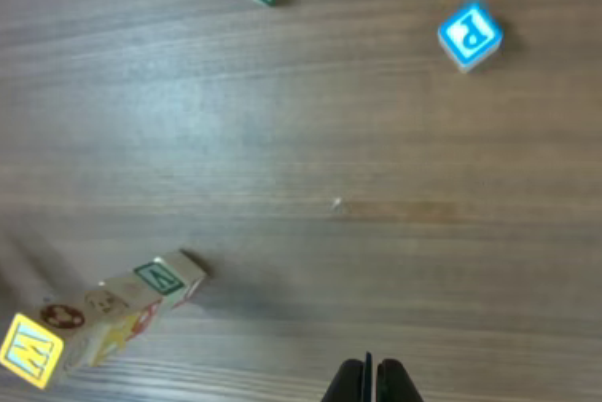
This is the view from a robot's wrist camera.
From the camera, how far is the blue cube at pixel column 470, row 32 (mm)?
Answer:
322
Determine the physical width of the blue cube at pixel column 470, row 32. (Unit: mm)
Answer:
33
